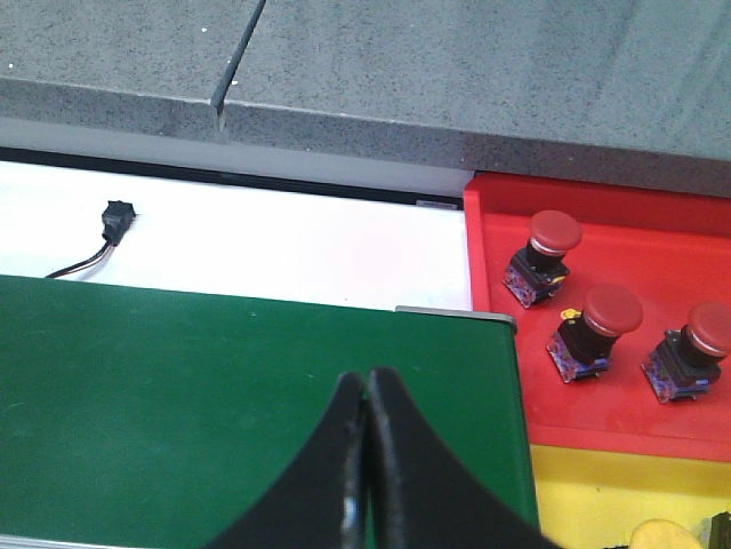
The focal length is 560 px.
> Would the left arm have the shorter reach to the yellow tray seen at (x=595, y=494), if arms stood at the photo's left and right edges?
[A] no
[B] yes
A
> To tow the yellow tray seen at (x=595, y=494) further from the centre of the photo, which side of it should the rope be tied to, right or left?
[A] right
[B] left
A
